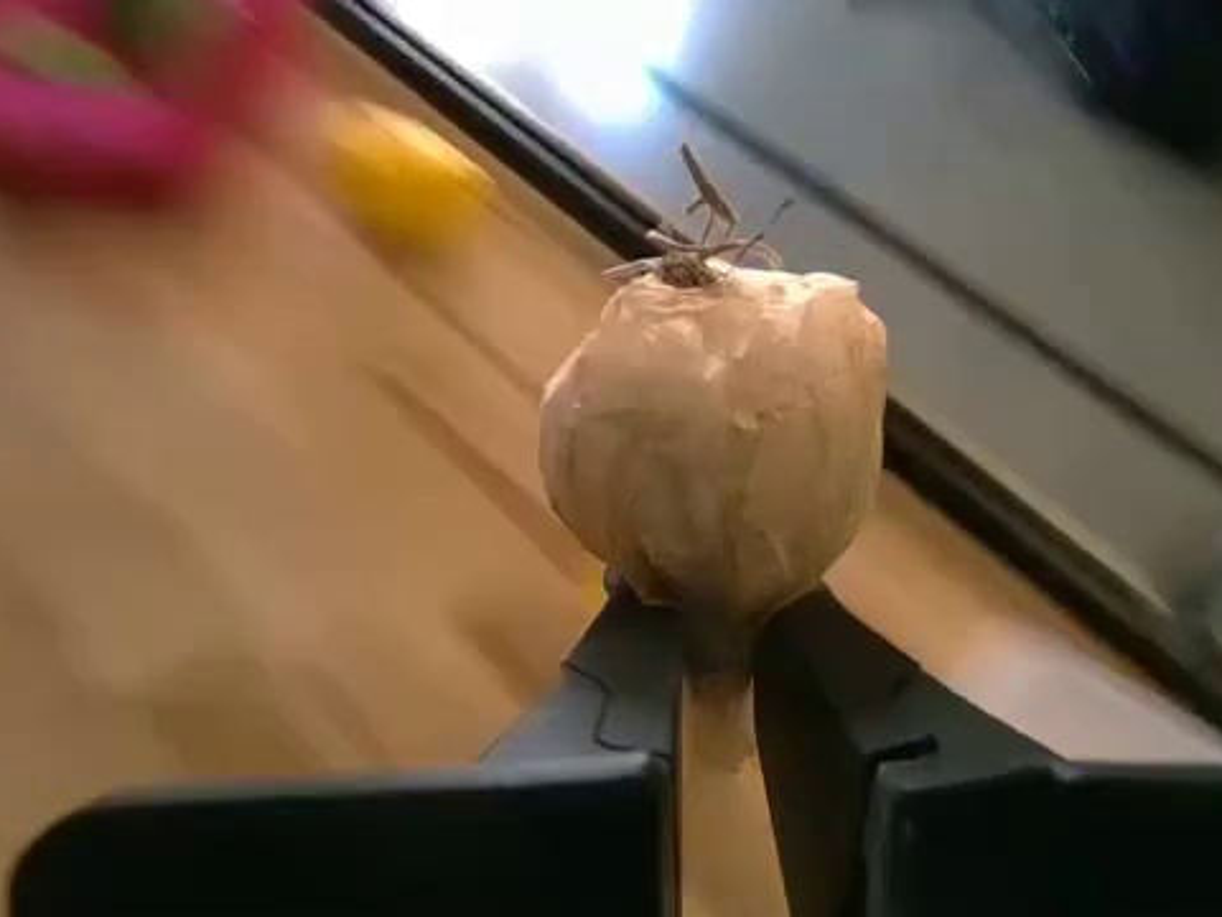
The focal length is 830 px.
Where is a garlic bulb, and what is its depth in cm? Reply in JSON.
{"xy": [711, 408], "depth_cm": 8.6}
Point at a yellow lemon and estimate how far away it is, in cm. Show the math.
Location: (406, 179)
Edge pixels: (364, 223), (426, 129)
Span in the image = sqrt((426 - 364)^2 + (223 - 129)^2) = 113 px
True span: about 5.2 cm
Depth = focal length * true span / span in the image = 830 * 5.2 / 113 = 38.2 cm
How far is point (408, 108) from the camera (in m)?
0.465
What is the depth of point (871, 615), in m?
0.319
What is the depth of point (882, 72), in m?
2.388
